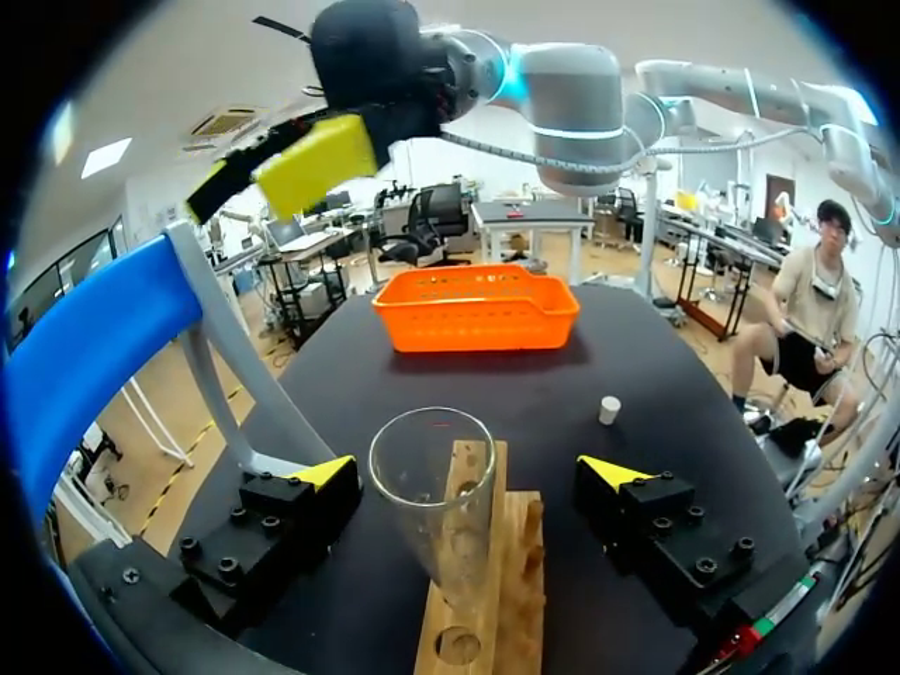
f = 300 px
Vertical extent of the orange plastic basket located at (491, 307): 0.09 m
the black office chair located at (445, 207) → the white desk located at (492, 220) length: 1.64 m
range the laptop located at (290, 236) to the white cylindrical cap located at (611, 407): 2.31 m
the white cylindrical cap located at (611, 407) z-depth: 0.29 m
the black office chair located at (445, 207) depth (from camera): 2.95 m
